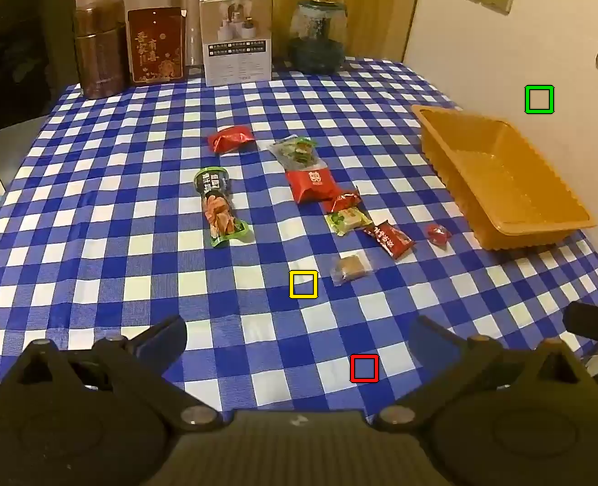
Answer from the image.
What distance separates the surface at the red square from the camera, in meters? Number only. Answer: 0.270
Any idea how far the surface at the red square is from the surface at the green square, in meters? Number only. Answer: 0.544
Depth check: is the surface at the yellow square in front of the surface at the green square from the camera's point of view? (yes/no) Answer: Yes
